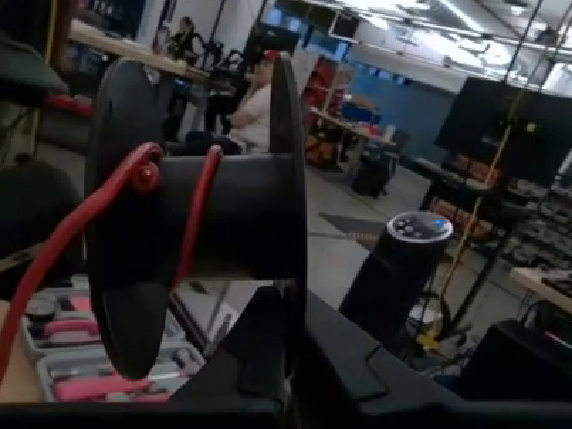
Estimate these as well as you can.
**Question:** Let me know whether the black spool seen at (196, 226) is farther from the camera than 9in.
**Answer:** no

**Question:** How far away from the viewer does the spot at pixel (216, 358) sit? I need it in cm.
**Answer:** about 6.8cm

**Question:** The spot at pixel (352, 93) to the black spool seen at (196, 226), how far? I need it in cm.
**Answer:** about 566.1cm

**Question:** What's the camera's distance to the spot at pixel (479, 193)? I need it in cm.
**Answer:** about 242.3cm

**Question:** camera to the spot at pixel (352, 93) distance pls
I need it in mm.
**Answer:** about 5534mm

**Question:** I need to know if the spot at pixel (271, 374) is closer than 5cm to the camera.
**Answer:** no

